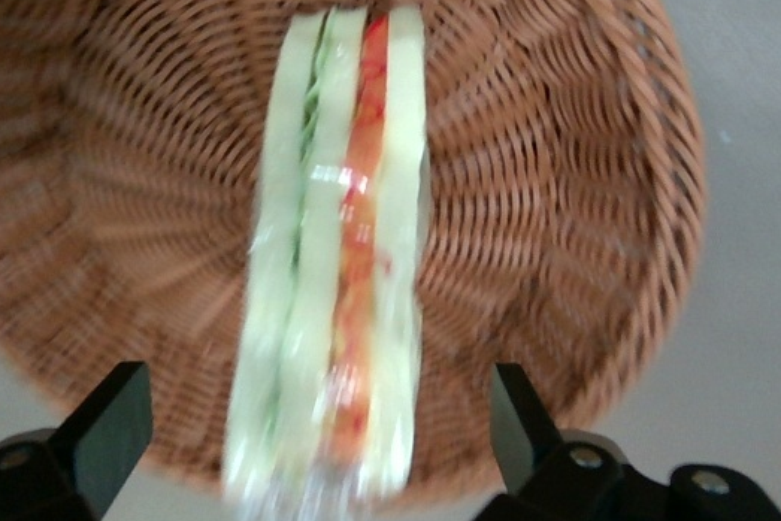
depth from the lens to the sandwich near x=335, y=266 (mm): 166
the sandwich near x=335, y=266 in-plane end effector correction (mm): right 3 / up 28
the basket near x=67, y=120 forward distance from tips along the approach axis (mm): 97
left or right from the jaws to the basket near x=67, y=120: left
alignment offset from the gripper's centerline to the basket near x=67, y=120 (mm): left 117 / up 65
